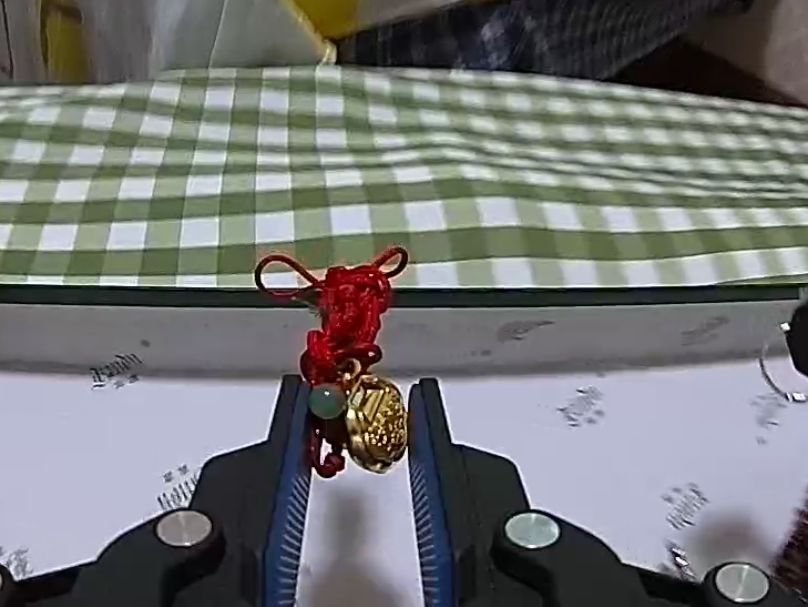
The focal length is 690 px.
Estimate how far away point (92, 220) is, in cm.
25.8
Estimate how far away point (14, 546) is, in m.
0.154
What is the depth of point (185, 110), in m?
0.334
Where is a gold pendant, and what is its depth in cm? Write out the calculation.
Location: (377, 408)
Edges: (376, 377), (376, 473)
Apparent size = 473 - 377 = 96 px
Real size ≈ 1.7 cm
Depth = focal length * real size / apparent size = 690 * 1.7 / 96 = 12.2 cm
